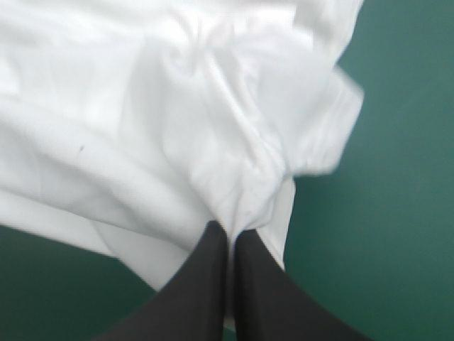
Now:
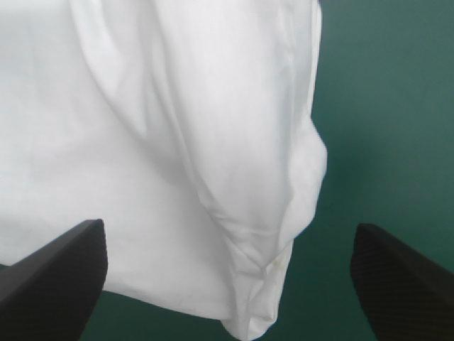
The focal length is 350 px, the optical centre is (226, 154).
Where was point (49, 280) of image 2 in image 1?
on the gripper
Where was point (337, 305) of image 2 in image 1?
out of view
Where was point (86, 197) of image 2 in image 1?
out of view
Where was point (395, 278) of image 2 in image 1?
on the gripper
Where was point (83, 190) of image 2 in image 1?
out of view
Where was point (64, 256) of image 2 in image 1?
on the gripper
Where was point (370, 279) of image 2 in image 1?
on the gripper
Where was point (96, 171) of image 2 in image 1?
out of view
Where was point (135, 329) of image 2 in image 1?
out of view
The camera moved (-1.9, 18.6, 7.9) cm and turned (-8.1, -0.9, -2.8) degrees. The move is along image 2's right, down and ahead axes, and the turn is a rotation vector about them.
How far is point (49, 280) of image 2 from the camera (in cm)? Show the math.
Match in image 1: it moves with the camera, so can't triangulate
Estimated depth ~ 8.7 cm
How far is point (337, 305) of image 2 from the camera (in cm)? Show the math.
Match in image 1: out of view, so can't triangulate
Estimated depth ~ 20.2 cm
